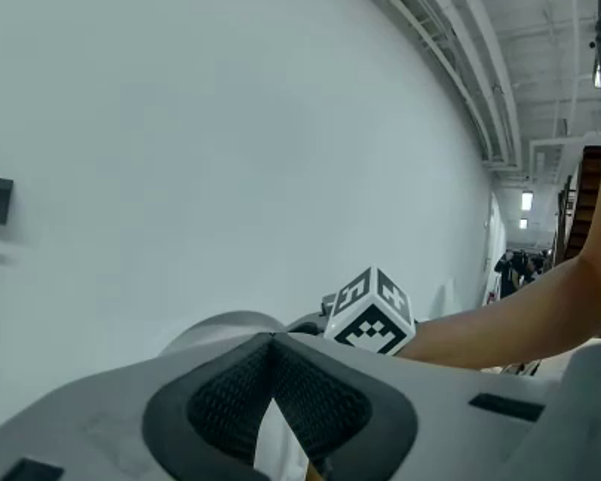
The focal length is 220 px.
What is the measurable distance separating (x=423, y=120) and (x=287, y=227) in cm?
117.5

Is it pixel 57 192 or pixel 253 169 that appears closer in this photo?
pixel 57 192

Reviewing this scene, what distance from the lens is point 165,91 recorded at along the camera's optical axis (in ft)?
1.261

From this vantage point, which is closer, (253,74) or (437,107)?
(253,74)

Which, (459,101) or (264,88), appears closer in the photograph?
(264,88)

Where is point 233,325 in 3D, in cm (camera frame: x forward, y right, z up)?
(35.7, -10.9, -14.6)

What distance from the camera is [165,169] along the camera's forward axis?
1.347 feet

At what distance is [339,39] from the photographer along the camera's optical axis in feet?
2.292

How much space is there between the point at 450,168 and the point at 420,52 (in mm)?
852

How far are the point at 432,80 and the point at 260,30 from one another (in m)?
1.416

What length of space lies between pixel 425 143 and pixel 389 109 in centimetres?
41.8

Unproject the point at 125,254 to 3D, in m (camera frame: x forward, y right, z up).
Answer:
(0.372, -0.351, -0.034)

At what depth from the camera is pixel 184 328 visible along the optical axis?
0.273m

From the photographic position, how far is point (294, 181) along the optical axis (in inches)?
24.90

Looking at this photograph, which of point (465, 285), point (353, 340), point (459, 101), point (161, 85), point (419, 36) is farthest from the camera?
point (465, 285)

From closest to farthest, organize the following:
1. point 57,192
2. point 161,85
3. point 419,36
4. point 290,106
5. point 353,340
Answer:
1. point 353,340
2. point 57,192
3. point 161,85
4. point 290,106
5. point 419,36

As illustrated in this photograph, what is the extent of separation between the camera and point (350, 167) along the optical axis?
782 mm

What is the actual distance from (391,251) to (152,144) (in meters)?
0.996

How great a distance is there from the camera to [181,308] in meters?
0.460

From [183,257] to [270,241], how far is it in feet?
0.775

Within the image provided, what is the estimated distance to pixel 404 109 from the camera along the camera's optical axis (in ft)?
3.373

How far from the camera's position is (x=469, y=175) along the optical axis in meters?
1.942

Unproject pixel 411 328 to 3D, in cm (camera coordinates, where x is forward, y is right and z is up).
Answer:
(20.8, 11.0, -8.6)
